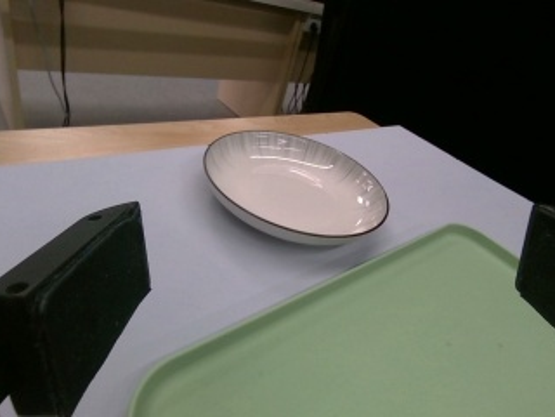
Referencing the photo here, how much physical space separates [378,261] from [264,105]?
1896mm

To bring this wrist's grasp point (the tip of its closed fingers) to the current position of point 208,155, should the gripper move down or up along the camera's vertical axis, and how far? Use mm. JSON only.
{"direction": "up", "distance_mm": 52}

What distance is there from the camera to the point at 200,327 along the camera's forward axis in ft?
0.79

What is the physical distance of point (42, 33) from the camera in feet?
4.04

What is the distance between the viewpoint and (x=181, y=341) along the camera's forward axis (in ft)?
0.75

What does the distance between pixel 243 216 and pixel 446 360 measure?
0.18m

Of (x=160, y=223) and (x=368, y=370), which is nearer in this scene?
(x=368, y=370)

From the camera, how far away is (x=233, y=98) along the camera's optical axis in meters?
2.36

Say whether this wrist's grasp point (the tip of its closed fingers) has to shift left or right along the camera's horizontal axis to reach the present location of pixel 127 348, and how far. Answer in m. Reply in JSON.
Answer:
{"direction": "left", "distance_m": 0.100}

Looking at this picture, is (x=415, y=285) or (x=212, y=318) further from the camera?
(x=415, y=285)

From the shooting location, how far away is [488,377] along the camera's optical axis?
255 mm

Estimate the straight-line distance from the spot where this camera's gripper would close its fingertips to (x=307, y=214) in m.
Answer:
0.26

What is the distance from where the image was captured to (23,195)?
293 millimetres

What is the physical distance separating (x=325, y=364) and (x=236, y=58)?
1.74 meters

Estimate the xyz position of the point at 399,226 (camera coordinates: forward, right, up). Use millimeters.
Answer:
(403, 133, -20)

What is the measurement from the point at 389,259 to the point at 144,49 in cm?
145.2

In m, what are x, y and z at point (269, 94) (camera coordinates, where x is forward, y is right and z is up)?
(2.044, -0.040, 0.616)

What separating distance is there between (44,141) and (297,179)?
0.27 m

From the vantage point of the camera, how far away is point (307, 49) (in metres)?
1.94

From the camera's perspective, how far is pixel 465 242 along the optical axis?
0.40m

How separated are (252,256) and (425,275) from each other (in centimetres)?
15.8

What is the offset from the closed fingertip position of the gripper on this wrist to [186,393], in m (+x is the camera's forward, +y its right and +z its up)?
(0.090, -0.063, -0.096)

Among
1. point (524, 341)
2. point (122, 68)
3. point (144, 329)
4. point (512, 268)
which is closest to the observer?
point (144, 329)

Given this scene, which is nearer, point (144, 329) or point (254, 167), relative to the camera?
point (144, 329)

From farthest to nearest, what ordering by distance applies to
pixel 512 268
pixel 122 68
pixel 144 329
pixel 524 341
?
1. pixel 122 68
2. pixel 512 268
3. pixel 524 341
4. pixel 144 329

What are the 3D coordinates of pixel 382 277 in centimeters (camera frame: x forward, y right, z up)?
(31.5, 8.9, -5.8)

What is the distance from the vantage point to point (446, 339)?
275 mm
